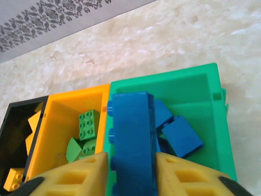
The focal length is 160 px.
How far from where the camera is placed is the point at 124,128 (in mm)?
84

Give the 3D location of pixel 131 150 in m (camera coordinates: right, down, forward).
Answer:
(0.001, 0.026, 0.083)

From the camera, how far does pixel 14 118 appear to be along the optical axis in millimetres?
310

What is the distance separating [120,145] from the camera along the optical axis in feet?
0.28

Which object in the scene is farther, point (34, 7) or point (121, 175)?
point (34, 7)

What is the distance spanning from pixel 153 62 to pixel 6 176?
33.5 cm

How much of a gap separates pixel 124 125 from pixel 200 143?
12.3 centimetres

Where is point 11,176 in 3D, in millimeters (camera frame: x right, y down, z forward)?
(-208, 134, 278)

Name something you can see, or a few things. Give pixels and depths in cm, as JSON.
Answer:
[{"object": "blue bricks", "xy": [181, 136], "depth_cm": 18.4}, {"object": "green bin", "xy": [203, 73], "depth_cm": 15.3}, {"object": "orange-yellow bin", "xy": [77, 95], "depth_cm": 22.7}]

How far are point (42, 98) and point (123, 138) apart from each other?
0.762ft

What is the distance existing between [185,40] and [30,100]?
285mm

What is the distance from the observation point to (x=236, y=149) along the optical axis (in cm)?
18.3

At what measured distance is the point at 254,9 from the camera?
23.0 cm

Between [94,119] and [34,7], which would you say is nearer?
[94,119]

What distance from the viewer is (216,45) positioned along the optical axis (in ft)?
0.78

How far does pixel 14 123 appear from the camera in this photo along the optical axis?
30.9 cm

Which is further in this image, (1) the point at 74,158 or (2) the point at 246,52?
(1) the point at 74,158

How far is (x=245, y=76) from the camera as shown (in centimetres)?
20.5
